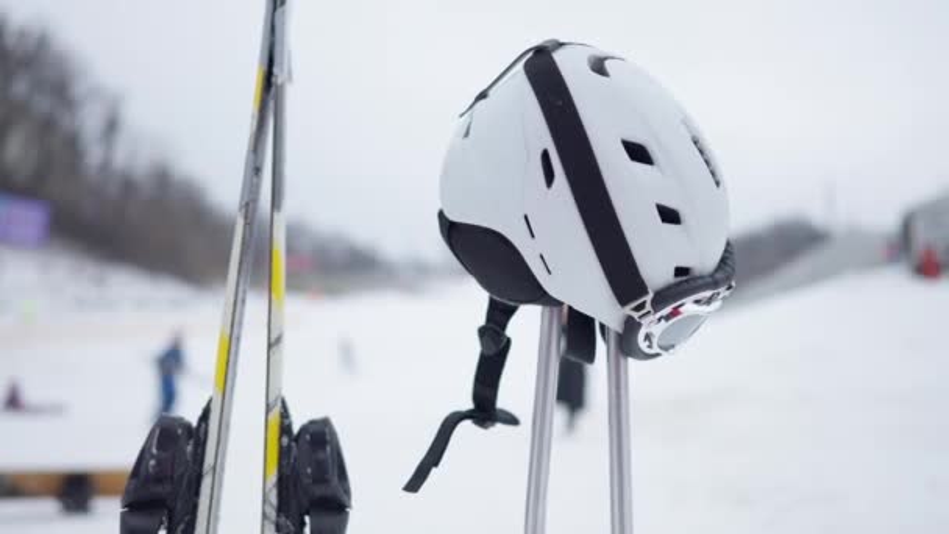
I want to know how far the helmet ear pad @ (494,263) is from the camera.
55.0 centimetres
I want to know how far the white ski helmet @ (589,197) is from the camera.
46.7 centimetres
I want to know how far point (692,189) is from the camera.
49.3 centimetres
